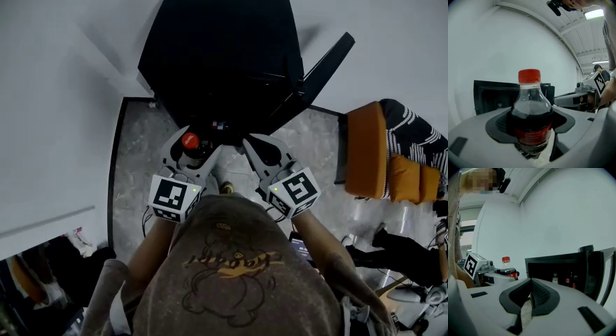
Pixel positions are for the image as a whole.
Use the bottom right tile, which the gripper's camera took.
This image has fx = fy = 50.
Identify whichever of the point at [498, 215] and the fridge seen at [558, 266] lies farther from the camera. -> the point at [498, 215]
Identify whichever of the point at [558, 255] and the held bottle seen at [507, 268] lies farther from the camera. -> the point at [558, 255]
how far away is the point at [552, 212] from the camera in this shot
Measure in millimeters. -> approximately 573 millimeters
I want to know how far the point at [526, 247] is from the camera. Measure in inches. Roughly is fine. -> approximately 39 inches
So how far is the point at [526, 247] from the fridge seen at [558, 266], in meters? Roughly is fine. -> approximately 0.71 meters
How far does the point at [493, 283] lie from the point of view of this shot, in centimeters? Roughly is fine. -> approximately 10 centimeters
